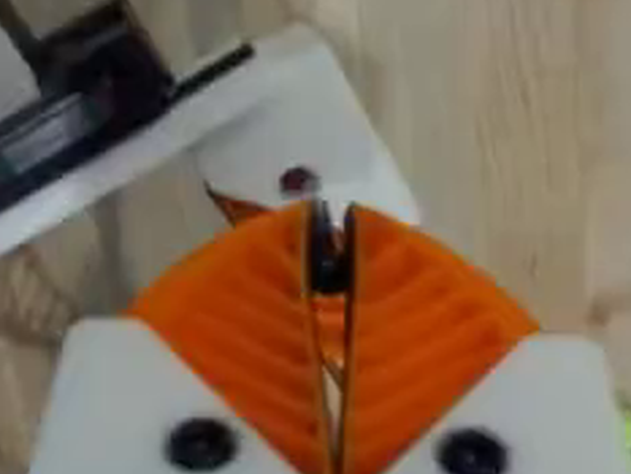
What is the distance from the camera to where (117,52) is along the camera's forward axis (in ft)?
0.660

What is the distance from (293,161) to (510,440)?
0.101 m

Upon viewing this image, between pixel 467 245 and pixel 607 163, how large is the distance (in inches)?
2.78

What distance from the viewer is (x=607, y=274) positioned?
17.68 inches

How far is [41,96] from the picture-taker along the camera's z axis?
198mm

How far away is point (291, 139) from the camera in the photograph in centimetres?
22.5

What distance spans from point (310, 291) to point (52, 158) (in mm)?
64

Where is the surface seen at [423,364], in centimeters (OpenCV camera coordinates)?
(1.7, 2.1, 16.1)

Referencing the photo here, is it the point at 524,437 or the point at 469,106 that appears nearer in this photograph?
the point at 524,437

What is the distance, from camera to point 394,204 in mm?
240

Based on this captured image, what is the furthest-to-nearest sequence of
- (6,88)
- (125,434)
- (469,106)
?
(469,106) > (6,88) > (125,434)

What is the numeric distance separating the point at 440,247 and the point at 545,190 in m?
0.264

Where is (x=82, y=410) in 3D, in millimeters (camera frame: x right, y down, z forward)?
(-34, 25, 145)

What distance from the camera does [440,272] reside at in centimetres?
17.6

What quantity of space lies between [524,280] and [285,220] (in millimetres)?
279

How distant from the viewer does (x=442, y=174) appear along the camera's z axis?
1.383 feet

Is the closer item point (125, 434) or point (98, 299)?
point (125, 434)

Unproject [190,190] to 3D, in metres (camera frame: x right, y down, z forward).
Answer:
(-0.052, -0.019, 0.410)

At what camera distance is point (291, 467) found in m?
0.140

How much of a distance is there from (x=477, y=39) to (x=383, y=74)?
0.136 ft

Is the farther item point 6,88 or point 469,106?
point 469,106

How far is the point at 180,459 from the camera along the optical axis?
5.48 inches

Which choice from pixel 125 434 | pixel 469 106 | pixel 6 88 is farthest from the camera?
pixel 469 106
